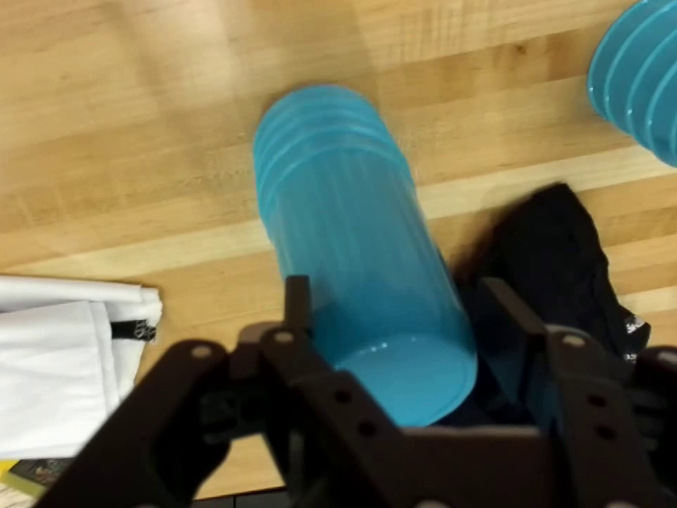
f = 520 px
how far away is the spot at pixel (x=608, y=262) from the camera in this shot
[centimeters] A rough figure will do. Number only.
Answer: 35
The spot at pixel (x=638, y=455) is it farther from camera than the spot at pixel (x=336, y=108)?
Answer: no
What's the length of the vector from the spot at pixel (x=300, y=24) to the spot at pixel (x=31, y=160)? [centimeters] A rough figure will do. Number only.
Answer: 17
Has the spot at pixel (x=31, y=160) got more than 10 cm of space between it and the camera?
Answer: yes
How much more depth does the spot at pixel (x=300, y=24) have than the spot at pixel (x=547, y=444)? [centimeters] A rough figure will do. Number only.
Answer: 16
Guess how far the spot at pixel (x=55, y=439) is from the lens. [centimeters] A rough figure will do. Number only.
Answer: 40
how far away is the spot at pixel (x=55, y=439) from the spot at pixel (x=547, y=444)
[centimeters] A rough figure will do. Number only.
Answer: 42
